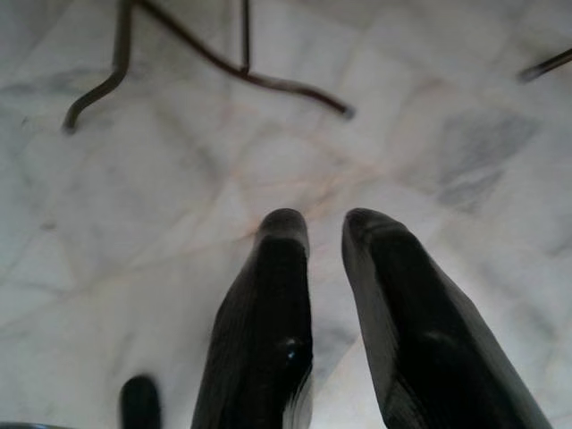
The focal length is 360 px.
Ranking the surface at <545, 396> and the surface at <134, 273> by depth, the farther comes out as the surface at <134, 273>.
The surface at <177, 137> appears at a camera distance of 0.807 m.
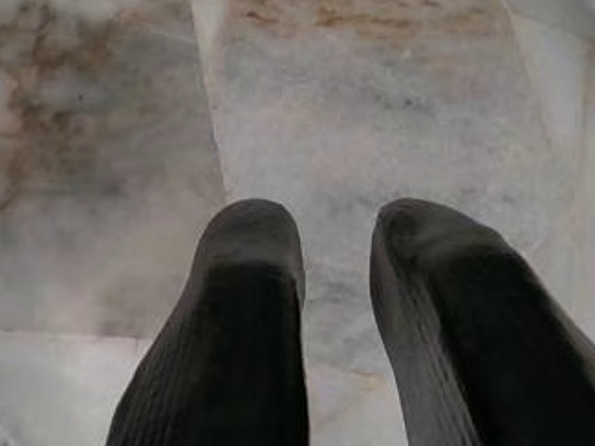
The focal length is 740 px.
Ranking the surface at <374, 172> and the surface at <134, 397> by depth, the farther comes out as the surface at <374, 172>.
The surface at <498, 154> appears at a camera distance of 0.747 m.
